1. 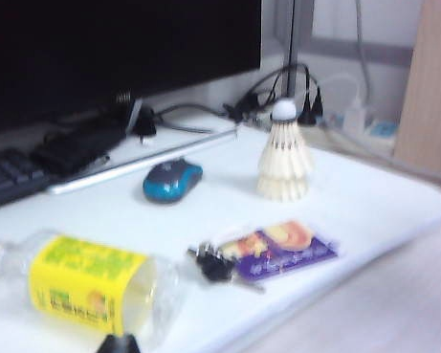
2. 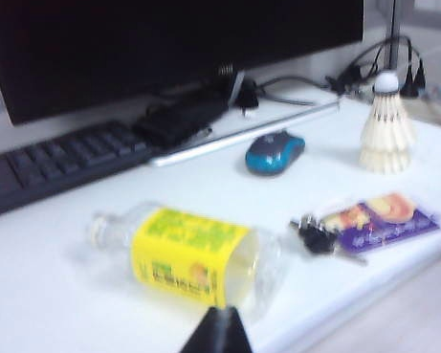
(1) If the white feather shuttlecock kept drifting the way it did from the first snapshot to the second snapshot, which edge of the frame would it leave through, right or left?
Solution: right
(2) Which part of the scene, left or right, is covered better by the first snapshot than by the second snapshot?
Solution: right
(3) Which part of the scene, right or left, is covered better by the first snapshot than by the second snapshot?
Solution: right
